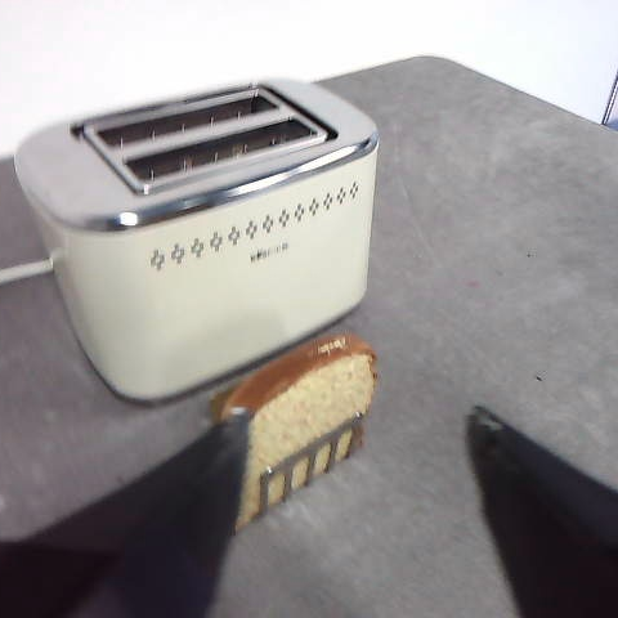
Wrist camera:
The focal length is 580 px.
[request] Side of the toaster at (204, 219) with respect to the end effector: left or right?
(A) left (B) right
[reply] A
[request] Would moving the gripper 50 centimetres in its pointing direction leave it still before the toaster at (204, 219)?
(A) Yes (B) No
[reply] B
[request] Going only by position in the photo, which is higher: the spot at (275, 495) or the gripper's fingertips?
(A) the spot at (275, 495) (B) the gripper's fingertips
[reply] B
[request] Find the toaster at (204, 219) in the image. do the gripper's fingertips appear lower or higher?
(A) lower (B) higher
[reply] A
